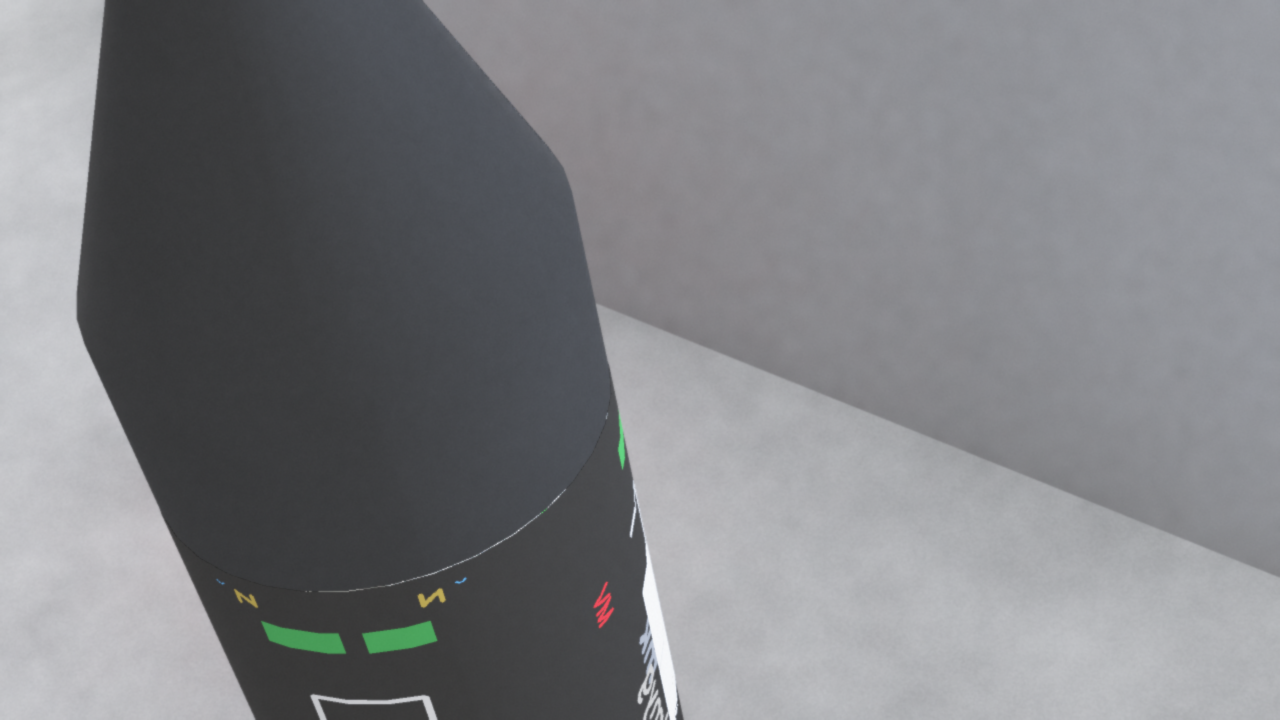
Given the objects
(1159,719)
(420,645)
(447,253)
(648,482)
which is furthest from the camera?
(648,482)

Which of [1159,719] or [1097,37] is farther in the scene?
[1159,719]

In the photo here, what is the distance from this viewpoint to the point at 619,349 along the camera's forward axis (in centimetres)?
53.9

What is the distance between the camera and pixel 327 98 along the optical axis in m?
0.244

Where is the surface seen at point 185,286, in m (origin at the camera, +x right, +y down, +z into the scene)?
(-0.061, -0.010, 0.252)

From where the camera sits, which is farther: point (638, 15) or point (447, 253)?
point (638, 15)

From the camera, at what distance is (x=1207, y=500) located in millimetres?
443

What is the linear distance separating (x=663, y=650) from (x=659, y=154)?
0.605ft

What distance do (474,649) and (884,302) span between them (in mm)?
209

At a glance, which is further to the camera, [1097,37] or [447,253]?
[1097,37]

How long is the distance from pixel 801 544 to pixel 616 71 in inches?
5.11

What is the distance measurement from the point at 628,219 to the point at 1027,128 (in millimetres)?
143

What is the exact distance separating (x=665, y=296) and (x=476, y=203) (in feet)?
0.898

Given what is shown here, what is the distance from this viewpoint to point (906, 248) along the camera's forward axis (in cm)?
45.5

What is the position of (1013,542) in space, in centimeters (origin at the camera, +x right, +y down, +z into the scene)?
(9.2, 4.5, 46.4)

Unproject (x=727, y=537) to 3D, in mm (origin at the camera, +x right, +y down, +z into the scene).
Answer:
(22, 45, 479)

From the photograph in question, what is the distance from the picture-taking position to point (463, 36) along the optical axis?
515 mm

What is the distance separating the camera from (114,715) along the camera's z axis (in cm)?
46.5

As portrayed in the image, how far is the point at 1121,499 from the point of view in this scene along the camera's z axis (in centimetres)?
46.2

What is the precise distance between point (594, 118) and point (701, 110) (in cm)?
4.0

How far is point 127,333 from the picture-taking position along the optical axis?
10.26 inches

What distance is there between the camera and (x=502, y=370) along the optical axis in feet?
0.870

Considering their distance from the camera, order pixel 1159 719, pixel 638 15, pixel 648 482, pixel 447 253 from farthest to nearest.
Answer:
1. pixel 648 482
2. pixel 638 15
3. pixel 1159 719
4. pixel 447 253
